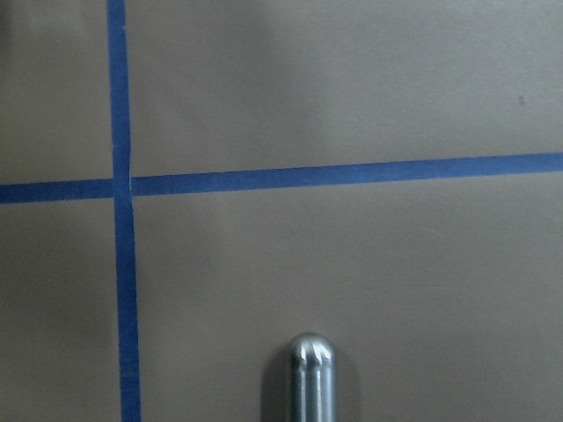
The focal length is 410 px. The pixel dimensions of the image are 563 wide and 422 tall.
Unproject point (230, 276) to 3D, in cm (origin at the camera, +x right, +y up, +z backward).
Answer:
(-2.6, -3.2, -20.5)

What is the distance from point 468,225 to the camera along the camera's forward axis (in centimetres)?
20.5

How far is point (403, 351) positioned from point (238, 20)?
18.8 centimetres

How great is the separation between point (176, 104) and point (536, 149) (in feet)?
0.608

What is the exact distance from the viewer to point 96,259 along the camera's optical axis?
0.678 feet

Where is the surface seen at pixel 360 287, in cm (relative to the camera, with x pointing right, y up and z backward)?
(3.9, -3.7, -20.4)

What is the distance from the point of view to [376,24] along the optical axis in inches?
8.38

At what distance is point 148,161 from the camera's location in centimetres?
21.0

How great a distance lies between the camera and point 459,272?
0.204 m

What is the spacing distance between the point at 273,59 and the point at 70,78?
0.348 feet

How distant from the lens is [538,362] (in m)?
0.200

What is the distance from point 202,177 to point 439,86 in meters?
0.130

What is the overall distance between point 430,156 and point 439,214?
0.029 m

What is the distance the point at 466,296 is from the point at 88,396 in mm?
194

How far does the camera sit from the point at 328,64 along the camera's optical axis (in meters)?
0.212

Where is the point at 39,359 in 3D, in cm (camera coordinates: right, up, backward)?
(-12.1, -7.3, -20.4)

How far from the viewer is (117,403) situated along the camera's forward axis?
7.94 inches

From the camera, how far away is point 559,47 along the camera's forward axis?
0.692 ft
